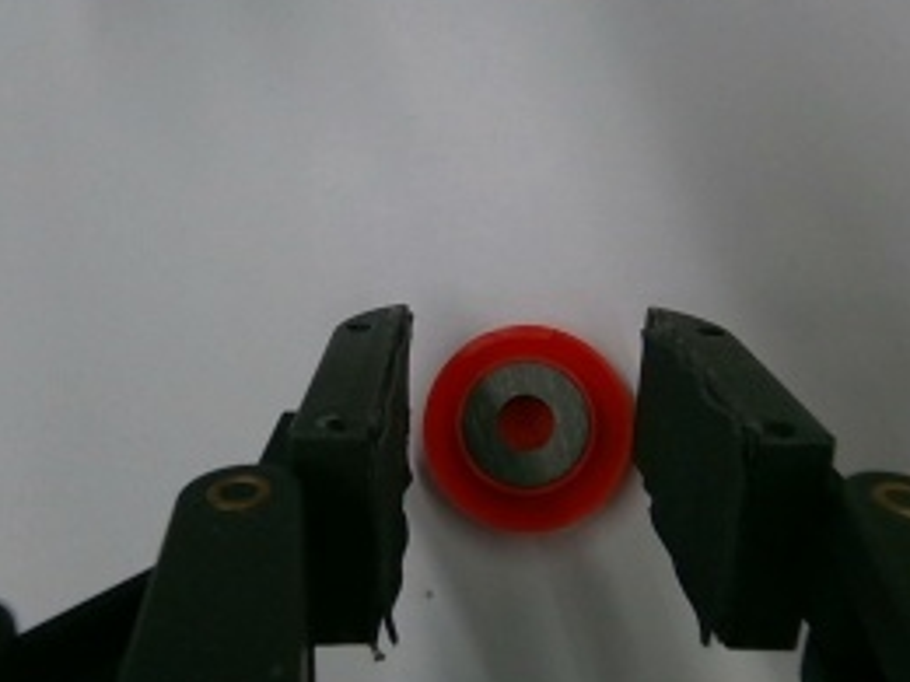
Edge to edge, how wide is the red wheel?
Somewhere near 2.9 cm.

